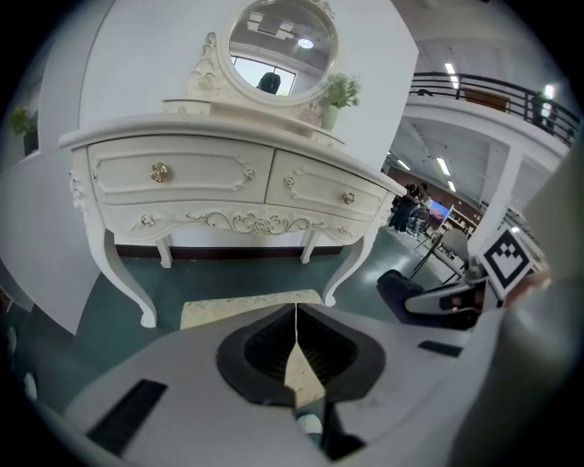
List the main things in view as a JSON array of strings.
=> ["white dressing table", "mirror", "green plant", "black gripper jaws", "black and white square marker", "chair", "railing", "ceiling lights"]
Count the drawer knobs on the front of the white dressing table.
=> There are two drawer knobs.
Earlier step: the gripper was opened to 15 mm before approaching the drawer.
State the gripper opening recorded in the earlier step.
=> 15 mm
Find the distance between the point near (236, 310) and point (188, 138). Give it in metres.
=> The straight-line distance between the point near (236, 310) and point (188, 138) is 0.340 m.
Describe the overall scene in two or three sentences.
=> An ornate white piece of furniture with carved trim and curved legs stands against a white partition on a dark green floor. Black gripper jaws are in the foreground. On the right, the view opens into a large indoor space with ceiling lights and an upper level with a railing.
